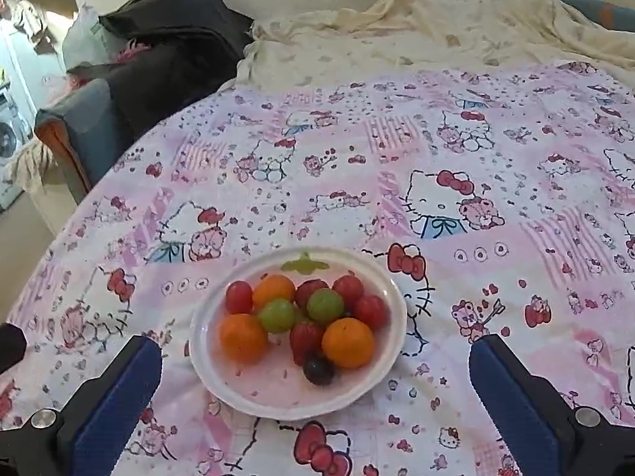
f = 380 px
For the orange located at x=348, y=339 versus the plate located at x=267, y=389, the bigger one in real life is the plate.
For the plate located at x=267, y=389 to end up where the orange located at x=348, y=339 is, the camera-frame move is 6.8 cm right, 4.8 cm up and 0.4 cm back.
